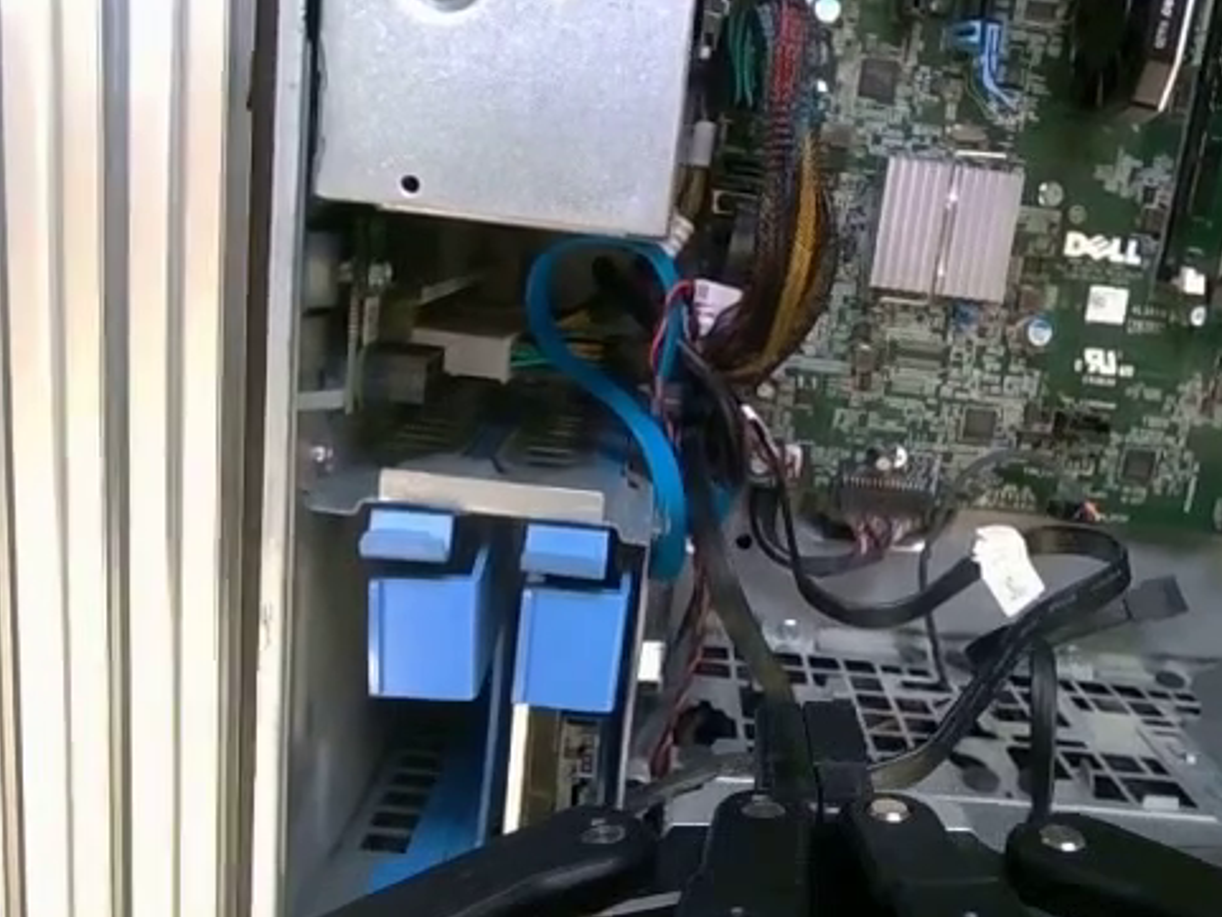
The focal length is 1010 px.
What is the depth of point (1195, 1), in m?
0.24
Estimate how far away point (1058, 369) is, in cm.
33.4
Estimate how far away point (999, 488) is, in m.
0.34
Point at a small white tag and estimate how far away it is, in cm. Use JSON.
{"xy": [1009, 575], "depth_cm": 24.4}
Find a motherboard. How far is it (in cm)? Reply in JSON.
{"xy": [1175, 29], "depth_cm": 24.5}
